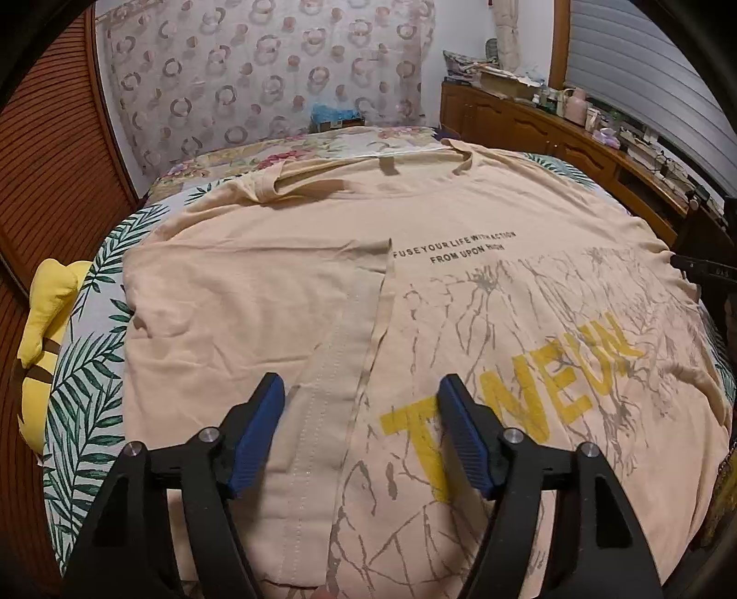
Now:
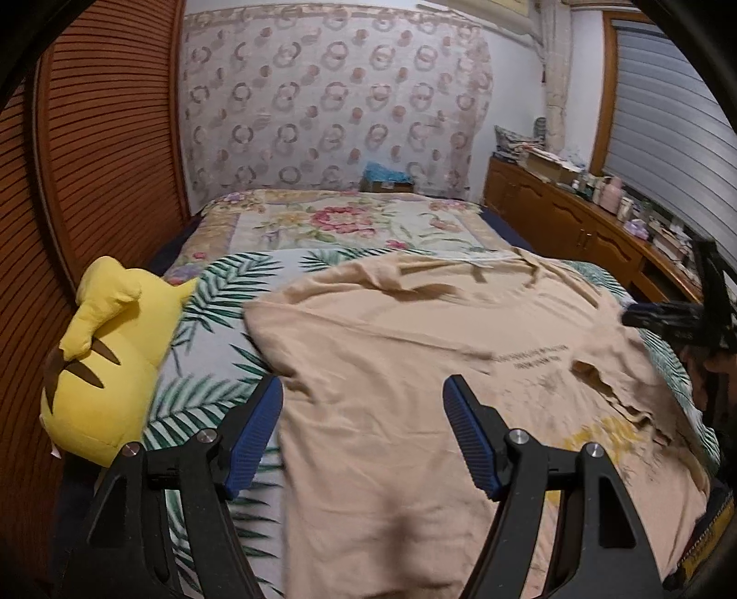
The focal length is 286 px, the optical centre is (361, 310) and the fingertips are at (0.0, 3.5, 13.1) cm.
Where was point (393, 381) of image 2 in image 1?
[247, 299]
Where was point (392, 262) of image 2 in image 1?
[275, 172]
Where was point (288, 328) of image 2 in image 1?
[152, 266]
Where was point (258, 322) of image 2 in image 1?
[127, 268]
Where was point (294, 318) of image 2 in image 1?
[159, 254]
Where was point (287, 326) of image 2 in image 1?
[152, 264]
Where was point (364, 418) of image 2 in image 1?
[208, 348]
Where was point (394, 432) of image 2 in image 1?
[237, 362]
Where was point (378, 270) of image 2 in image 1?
[256, 184]
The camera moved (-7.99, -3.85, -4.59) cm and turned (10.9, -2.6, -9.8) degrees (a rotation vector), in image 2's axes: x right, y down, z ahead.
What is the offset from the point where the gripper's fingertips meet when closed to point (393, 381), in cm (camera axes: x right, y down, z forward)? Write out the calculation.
Match in image 1: (247, 299)
Lens distortion: small
Corrected for the turn = (247, 299) rotated by (-10.9, 2.6, 9.8) degrees = (260, 335)
Shift in x = 260 - 393 = -133 px
Pixels from centre = 260 - 361 = -101 px
Depth = (focal length * move right - pixels from centre * move ahead) / shift = (286 * (-7.99) - (-101) * (-4.59)) / (-133) = (-2285.14 - 463.59) / (-133) = -2748.73 / (-133) = 20.7 cm
Right of the camera ~ 2.3 cm
Down from the camera ~ 5.3 cm
Offset = (right, down, depth) - fingertips = (2.3, 5.3, 20.7) - (0.0, 3.5, 13.1) = (2.3, 1.8, 7.6) cm
Would the fingertips close on that exact spot? no
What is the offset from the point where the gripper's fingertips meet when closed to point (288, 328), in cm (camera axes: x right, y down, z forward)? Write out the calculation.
Match in image 1: (152, 266)
Lens distortion: too large to triangulate
Depth ~ 21.8 cm
Right of the camera = (x - centre x) * depth / focal length = (288 - 361) * 21.8 / 286 = -5.6 cm
Down from the camera = (y - centre y) * depth / focal length = (328 - 310) * 21.8 / 286 = 1.4 cm
Offset = (right, down, depth) - fingertips = (-5.6, 1.4, 21.8) - (0.0, 3.5, 13.1) = (-5.6, -2.1, 8.7) cm
Would the fingertips close on that exact spot? no
